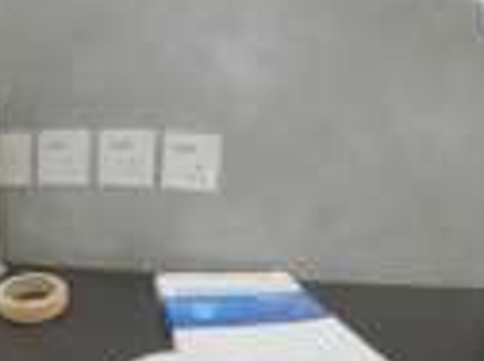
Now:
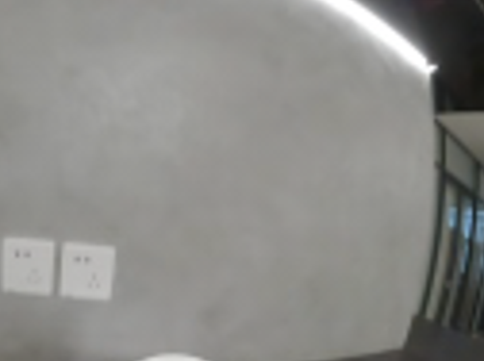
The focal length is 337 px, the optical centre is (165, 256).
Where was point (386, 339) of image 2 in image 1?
out of view
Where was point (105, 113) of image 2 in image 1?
[198, 9]
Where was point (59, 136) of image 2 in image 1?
[153, 31]
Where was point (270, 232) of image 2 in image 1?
[378, 131]
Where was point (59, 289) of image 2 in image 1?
[161, 181]
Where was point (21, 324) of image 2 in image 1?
[119, 221]
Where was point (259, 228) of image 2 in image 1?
[367, 125]
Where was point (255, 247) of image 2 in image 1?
[365, 145]
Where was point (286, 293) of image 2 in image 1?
[397, 200]
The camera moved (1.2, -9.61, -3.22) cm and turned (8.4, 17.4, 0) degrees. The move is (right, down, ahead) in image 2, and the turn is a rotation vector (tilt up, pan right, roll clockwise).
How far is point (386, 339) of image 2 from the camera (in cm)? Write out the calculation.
In image 1: out of view, so can't triangulate
Depth ~ 79.4 cm
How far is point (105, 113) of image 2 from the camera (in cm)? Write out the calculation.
In image 1: (198, 9)
Lens distortion: too large to triangulate
Depth ~ 51.0 cm
